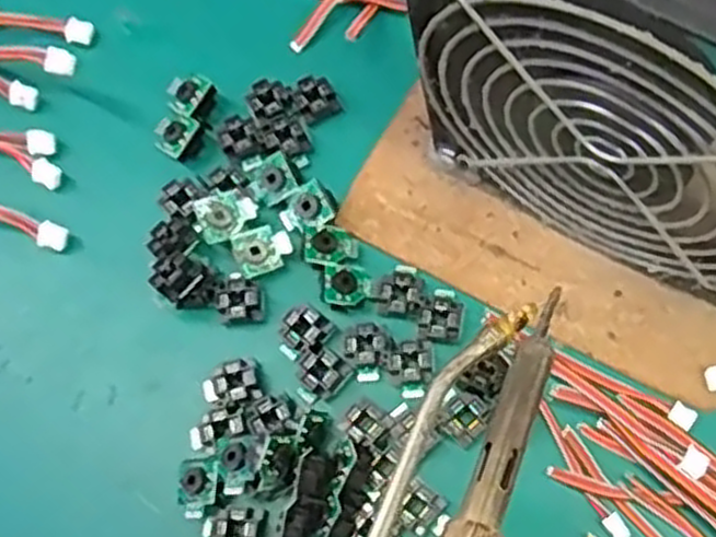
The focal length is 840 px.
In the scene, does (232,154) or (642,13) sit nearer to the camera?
(642,13)

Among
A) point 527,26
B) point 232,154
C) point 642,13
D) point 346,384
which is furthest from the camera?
point 232,154

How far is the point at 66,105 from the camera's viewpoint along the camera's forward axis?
335 millimetres

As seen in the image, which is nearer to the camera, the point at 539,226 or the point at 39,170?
the point at 539,226

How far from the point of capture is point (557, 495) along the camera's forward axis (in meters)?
0.25

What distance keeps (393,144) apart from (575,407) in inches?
4.43

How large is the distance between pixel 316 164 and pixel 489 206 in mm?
63

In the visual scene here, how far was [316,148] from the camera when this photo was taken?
31.1 cm

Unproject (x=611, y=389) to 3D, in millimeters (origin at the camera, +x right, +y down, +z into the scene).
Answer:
(81, 38, 258)

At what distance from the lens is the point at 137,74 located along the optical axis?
0.34 metres

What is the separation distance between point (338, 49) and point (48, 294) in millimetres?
132

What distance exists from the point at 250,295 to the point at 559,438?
0.11 meters

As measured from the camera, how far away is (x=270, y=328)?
28.8cm

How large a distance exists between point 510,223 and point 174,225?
0.11 metres

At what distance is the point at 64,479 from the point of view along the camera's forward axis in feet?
0.92

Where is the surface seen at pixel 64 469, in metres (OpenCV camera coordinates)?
(-0.092, 0.065, 0.283)

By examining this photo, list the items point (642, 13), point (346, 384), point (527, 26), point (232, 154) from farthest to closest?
point (232, 154) → point (346, 384) → point (527, 26) → point (642, 13)

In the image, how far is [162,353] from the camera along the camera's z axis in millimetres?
292

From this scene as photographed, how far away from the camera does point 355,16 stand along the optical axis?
323mm

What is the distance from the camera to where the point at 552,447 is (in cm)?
25.6

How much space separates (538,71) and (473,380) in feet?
0.33

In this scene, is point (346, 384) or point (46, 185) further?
point (46, 185)

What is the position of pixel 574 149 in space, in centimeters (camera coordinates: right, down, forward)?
(6.0, -3.3, 23.0)
